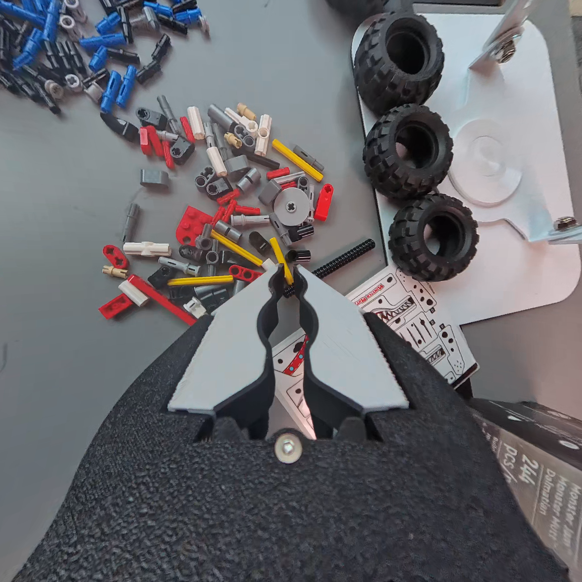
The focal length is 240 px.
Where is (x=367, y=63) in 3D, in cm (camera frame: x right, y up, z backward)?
(4.6, 13.6, -14.6)

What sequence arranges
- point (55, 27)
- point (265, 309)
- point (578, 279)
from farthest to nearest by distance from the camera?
point (578, 279)
point (55, 27)
point (265, 309)

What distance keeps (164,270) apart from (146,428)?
10.5cm

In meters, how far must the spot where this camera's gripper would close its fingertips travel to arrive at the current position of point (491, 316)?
0.16

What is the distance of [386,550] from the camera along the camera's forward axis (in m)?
0.04

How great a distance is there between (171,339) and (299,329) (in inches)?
3.18

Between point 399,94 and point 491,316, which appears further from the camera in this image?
point 491,316

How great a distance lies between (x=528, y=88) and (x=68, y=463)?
408mm

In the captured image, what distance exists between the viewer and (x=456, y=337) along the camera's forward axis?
180mm

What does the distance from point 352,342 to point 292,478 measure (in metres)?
0.04

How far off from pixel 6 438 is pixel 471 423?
22.1cm

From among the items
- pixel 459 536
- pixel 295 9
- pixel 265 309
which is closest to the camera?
pixel 459 536

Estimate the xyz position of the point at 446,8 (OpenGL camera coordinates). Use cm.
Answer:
(11.8, 21.4, -18.5)

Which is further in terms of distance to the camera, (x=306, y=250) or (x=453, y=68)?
(x=453, y=68)

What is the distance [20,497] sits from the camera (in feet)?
0.45

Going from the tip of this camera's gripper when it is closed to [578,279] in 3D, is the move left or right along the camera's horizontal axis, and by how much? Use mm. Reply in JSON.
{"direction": "right", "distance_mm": 233}

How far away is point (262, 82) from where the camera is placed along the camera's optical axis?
0.529 ft

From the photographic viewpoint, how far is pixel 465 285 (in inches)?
7.13

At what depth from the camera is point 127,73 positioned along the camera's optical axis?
142mm

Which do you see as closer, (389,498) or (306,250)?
(389,498)

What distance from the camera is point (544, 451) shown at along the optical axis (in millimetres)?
115

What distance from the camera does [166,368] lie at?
73 millimetres

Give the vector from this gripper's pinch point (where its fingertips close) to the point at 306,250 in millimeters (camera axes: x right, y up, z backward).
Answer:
(10, 12, -6)

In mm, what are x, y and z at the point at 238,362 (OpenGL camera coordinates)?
(-16, -22, -75)

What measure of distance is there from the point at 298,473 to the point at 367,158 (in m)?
0.17

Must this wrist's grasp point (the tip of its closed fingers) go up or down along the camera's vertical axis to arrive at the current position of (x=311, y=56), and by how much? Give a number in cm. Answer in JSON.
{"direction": "up", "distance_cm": 14.6}

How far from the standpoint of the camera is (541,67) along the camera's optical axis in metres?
0.19
